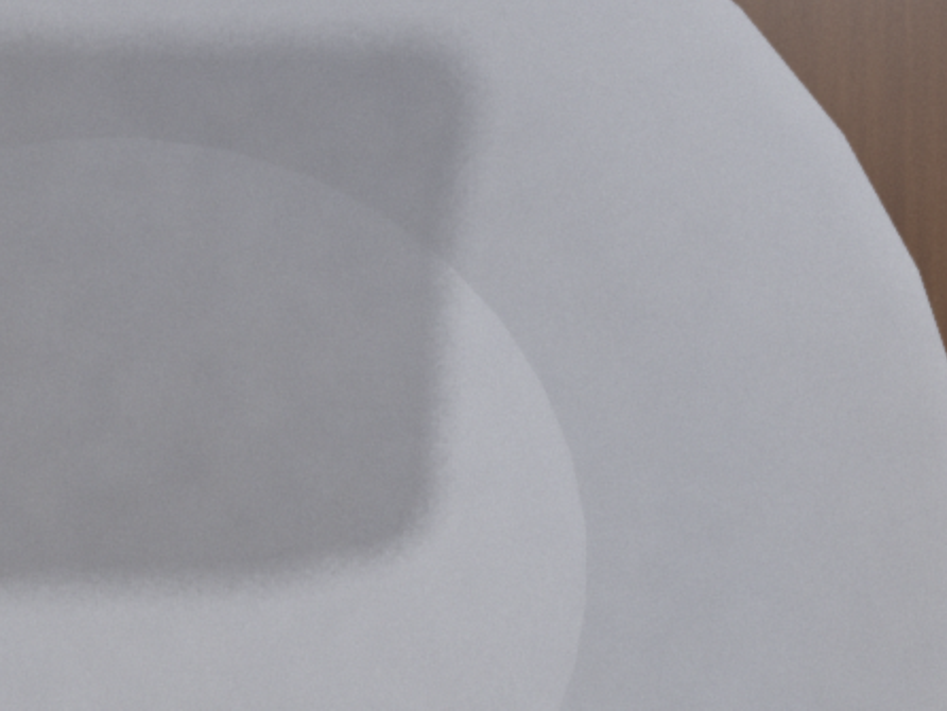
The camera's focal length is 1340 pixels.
What is the projected distance from the fingertips to the plate near (x=311, y=257) along the approach direction? In meters, please.
Answer: 0.033 m
so is the plate near (x=311, y=257) left of the tool tip or what
Answer: Yes
how far r the fingers from pixel (x=519, y=529)
In meters, please.
Answer: 0.031 m
aim check on pixel (x=226, y=546), tolerance 0.02 m
Answer: No
I'd like the distance from the camera to pixel (x=226, y=546). In meters, please.
Answer: 0.120 m
How much up-down offset separates the plate near (x=311, y=257) from the TCP's approach line in the tool frame? In meters, please.
Answer: 0.013 m up
